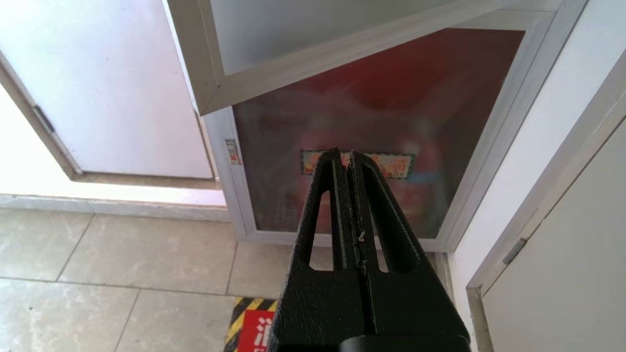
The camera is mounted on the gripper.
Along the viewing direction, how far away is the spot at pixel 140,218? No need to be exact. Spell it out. One hundred forty-seven centimetres
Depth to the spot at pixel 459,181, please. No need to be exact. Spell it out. Ninety-five centimetres
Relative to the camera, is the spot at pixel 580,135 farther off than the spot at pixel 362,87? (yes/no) No
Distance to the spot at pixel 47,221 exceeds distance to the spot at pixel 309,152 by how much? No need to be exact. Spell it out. Fifty-four centimetres
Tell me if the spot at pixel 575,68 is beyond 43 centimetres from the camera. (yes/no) Yes
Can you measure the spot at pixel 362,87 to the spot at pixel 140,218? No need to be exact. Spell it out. One hundred eleven centimetres
